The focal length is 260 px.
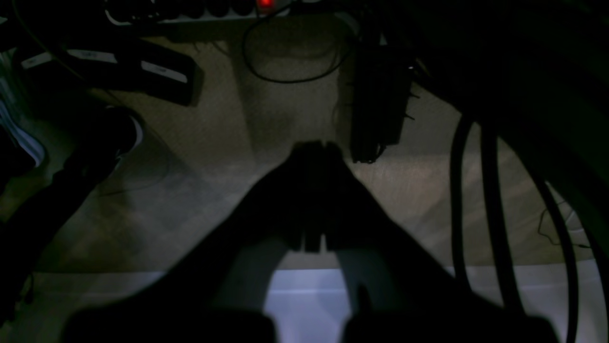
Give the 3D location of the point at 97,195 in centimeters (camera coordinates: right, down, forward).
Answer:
(-76.7, 7.7, 92.5)

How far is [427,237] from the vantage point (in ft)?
3.613

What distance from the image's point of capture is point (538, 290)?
1.256m

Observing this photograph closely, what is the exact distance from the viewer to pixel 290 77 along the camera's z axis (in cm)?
64.4

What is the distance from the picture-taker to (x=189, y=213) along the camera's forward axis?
0.985 m

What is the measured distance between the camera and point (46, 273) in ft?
4.161

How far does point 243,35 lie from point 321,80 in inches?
8.11

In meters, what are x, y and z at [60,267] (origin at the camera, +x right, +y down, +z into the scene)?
(-1.245, 0.465, 1.267)

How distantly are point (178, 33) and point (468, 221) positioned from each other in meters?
1.137

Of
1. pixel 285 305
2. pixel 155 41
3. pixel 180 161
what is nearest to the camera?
pixel 155 41

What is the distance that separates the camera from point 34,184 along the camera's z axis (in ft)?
2.891

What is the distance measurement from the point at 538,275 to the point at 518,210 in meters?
0.551

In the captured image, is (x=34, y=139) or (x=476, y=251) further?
(x=476, y=251)

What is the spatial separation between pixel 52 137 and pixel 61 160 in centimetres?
9.4

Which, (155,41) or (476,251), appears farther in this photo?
(476,251)

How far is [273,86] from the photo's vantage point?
659 millimetres

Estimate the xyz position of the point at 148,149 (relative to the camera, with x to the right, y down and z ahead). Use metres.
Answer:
(-0.494, -0.075, 0.788)

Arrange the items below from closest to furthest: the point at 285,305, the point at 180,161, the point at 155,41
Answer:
the point at 155,41
the point at 180,161
the point at 285,305

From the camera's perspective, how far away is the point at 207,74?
2.086ft

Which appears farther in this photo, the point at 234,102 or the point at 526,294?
the point at 526,294

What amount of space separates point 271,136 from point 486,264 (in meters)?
1.211

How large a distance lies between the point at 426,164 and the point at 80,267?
1656 millimetres

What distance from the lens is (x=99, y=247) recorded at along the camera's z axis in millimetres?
1147
